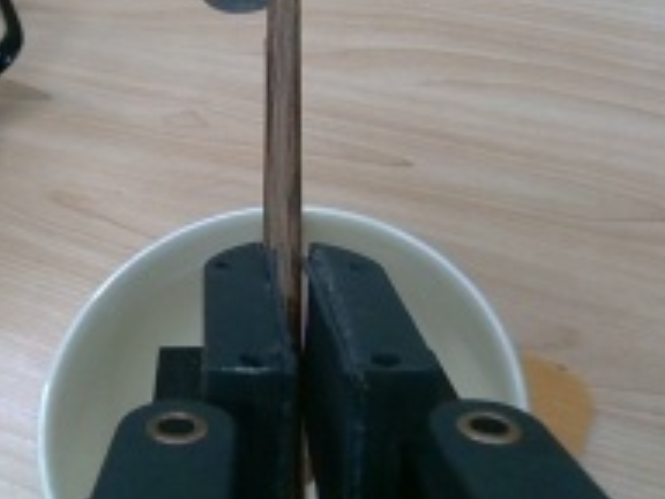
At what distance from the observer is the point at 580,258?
28.8cm

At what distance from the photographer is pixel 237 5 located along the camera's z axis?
1.260 ft

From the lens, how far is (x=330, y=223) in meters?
0.22

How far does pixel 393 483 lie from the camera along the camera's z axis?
0.265 ft

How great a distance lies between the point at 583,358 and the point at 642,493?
0.150 ft

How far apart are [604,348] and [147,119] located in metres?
0.21

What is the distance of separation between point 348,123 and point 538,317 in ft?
0.38

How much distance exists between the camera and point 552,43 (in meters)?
0.35

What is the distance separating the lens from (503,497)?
0.07 metres

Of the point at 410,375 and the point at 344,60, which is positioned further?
the point at 344,60

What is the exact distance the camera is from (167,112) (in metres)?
0.34

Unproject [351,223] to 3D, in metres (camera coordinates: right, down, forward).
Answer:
(0.004, -0.007, 0.215)

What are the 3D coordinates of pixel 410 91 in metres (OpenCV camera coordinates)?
(0.033, -0.069, 0.339)

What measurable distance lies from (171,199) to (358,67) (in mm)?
107

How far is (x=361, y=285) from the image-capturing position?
0.323ft

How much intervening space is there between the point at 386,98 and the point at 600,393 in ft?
0.50

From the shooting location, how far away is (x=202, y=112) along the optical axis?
13.33 inches

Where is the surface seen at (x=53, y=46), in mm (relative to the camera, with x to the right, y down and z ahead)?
(-144, -105, 371)

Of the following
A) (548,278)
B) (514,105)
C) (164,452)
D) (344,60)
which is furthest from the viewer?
(344,60)

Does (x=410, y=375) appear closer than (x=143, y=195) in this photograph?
Yes

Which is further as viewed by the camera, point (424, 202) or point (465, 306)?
point (424, 202)

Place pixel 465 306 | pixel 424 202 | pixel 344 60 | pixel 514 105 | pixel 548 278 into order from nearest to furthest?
pixel 465 306 → pixel 548 278 → pixel 424 202 → pixel 514 105 → pixel 344 60

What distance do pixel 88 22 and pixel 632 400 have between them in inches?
12.00
